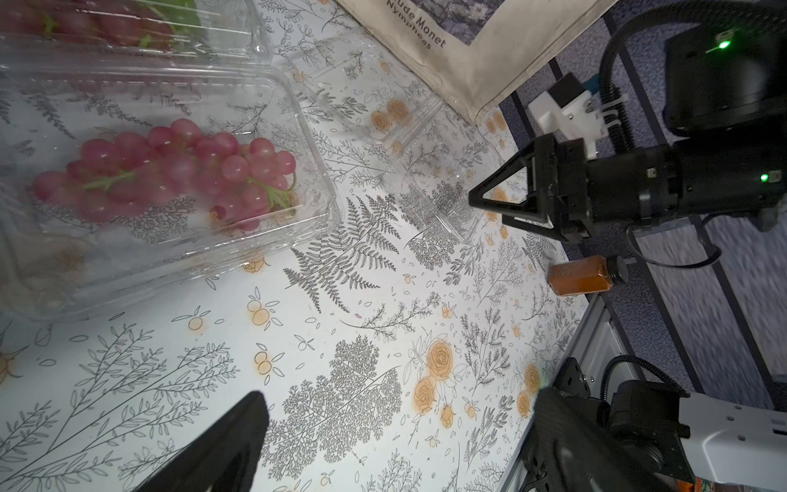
(1) From the camera, how far is the amber bottle at (581, 279), in cm? Answer in a sentence.
Solution: The amber bottle at (581, 279) lies at roughly 45.3 cm from the camera.
(2) Tell me if the amber bottle at (581, 279) would slide into a 10 cm opening without touching the sides.
Solution: yes
